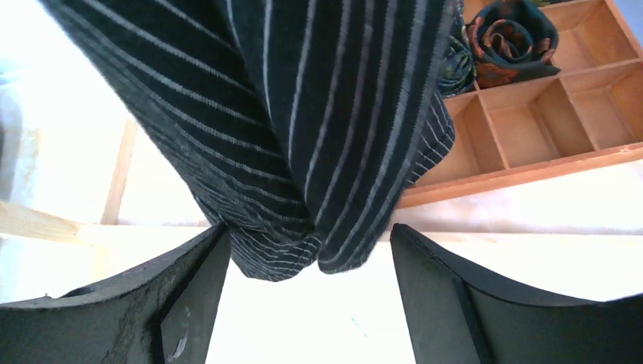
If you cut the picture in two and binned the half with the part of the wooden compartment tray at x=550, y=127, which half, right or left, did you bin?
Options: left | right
right
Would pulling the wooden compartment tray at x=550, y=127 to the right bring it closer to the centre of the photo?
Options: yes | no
no
